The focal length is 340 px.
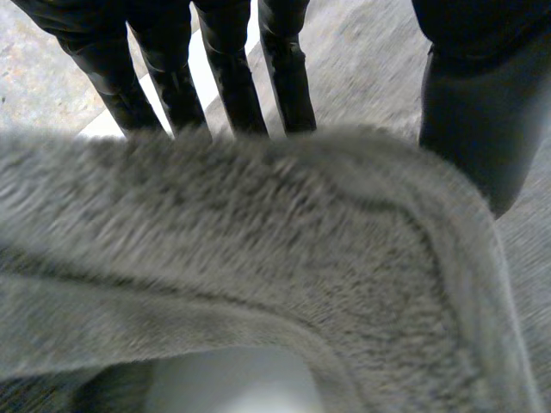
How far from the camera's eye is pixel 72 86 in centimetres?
55.1

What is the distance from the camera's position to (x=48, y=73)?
1.725ft

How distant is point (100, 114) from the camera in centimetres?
58.6

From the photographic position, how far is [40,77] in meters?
0.52

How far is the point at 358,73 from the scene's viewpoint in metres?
0.27
